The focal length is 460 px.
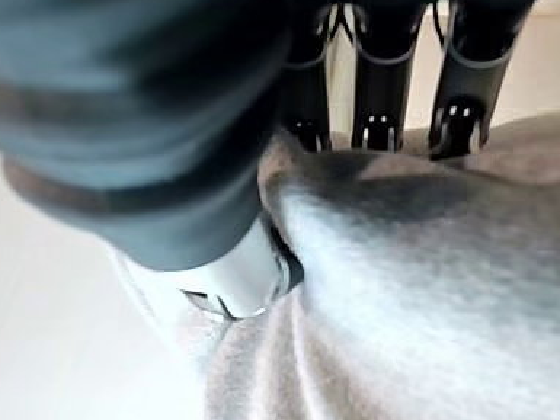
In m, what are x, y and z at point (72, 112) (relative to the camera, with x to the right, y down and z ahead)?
(-0.028, -0.013, 0.062)

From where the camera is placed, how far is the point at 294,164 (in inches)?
4.35

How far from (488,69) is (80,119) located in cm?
8.8

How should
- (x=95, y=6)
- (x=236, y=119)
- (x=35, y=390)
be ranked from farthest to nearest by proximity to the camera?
(x=35, y=390)
(x=236, y=119)
(x=95, y=6)

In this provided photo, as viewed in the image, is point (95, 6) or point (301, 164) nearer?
point (95, 6)

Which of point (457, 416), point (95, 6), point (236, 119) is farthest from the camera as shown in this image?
point (457, 416)

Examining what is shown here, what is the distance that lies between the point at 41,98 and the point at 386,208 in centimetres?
6.7

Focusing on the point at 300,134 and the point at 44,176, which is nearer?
the point at 44,176

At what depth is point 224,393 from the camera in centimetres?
12.5

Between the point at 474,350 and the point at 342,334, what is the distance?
2.8cm

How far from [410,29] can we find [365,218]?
1.69 inches

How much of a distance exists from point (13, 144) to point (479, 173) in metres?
0.088

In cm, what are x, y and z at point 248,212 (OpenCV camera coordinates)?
(-0.7, 0.1, 9.4)

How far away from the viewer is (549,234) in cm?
8.6

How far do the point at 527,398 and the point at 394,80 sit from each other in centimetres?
7.9

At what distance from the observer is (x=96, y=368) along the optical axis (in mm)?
698

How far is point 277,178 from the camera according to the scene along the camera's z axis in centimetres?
11.0

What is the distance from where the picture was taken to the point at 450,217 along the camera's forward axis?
94mm

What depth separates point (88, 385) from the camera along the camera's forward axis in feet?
2.309

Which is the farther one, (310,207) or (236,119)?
(310,207)

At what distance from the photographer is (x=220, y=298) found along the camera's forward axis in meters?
0.111

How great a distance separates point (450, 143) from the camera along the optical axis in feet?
0.382

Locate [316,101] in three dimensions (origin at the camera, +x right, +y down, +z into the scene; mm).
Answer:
(9, -26, 113)
